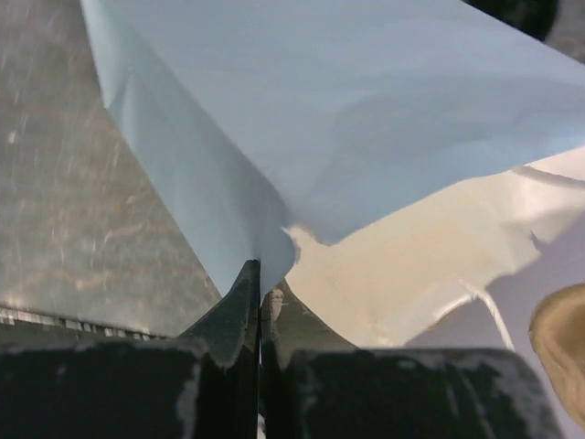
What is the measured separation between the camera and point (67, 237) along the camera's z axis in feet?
1.189

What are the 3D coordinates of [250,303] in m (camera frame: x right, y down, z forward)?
(-0.011, 0.021, 0.100)

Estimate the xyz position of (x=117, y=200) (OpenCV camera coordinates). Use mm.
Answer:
(-169, -18, 371)

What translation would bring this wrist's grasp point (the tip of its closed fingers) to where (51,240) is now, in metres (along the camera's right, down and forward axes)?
(-0.215, 0.000, 0.207)

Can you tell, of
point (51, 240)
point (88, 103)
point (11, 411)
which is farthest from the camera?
point (51, 240)

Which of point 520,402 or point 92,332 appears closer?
point 520,402

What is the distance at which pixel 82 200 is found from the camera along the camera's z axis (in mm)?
353

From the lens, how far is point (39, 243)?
1.155ft

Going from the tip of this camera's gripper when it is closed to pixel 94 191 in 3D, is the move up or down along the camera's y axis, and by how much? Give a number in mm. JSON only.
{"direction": "up", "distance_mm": 45}

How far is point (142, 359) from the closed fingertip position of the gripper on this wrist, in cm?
11.7

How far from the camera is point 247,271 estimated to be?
0.419 ft

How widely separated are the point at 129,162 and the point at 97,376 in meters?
0.361

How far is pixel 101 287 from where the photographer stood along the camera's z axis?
408mm

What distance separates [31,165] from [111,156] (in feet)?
0.210

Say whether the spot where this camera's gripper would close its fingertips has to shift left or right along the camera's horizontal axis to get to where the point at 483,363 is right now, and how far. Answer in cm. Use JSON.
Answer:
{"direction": "right", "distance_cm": 2.8}

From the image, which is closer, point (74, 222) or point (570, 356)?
point (570, 356)

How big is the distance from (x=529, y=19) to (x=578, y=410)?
421 millimetres

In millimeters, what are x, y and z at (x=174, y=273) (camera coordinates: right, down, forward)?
(-137, 61, 447)

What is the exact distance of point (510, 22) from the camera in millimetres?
461

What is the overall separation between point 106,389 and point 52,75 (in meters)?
0.340

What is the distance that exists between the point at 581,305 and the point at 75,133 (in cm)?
39.2

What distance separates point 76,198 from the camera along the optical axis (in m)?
0.349

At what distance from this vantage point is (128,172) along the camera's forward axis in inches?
14.26

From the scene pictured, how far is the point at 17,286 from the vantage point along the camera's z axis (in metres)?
0.360

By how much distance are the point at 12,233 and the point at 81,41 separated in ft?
0.588

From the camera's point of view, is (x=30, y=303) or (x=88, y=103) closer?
(x=88, y=103)

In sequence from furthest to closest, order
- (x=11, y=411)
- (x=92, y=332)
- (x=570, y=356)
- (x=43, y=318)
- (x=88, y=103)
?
1. (x=92, y=332)
2. (x=43, y=318)
3. (x=88, y=103)
4. (x=570, y=356)
5. (x=11, y=411)
